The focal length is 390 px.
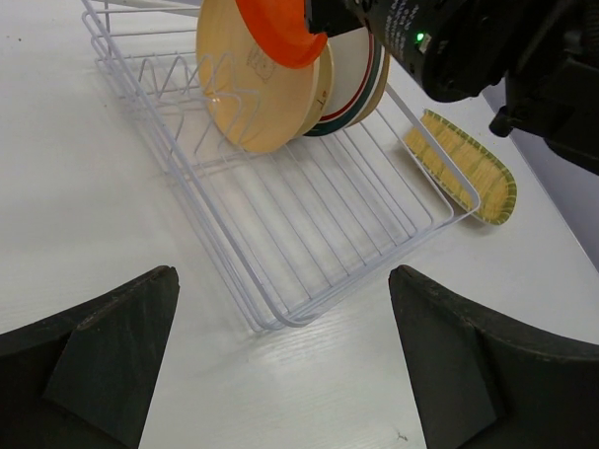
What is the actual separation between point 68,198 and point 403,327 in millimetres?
361

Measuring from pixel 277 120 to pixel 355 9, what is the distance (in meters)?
0.221

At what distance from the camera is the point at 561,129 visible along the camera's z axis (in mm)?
155

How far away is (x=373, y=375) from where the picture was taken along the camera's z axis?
41.8cm

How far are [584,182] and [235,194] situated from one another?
0.700 meters

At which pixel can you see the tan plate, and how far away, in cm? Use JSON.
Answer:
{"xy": [242, 90], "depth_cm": 43.6}

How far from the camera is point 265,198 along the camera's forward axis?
18.59 inches

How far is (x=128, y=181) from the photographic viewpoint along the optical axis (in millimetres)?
410

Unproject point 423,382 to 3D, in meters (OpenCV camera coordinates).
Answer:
(0.037, 0.047, 0.114)

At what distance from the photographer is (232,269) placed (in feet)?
1.343

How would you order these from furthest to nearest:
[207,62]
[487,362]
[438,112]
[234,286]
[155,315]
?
1. [438,112]
2. [207,62]
3. [234,286]
4. [155,315]
5. [487,362]

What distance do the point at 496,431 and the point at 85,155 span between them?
43.8cm

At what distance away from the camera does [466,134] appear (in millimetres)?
673

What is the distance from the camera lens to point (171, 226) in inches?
15.92

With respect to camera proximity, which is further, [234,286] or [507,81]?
[234,286]

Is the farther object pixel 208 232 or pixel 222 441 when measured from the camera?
pixel 208 232

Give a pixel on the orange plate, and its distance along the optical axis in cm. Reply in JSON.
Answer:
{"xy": [274, 28], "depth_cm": 35.6}

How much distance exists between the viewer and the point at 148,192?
413 millimetres

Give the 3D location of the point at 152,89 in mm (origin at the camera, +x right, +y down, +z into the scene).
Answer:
(-185, -170, 484)
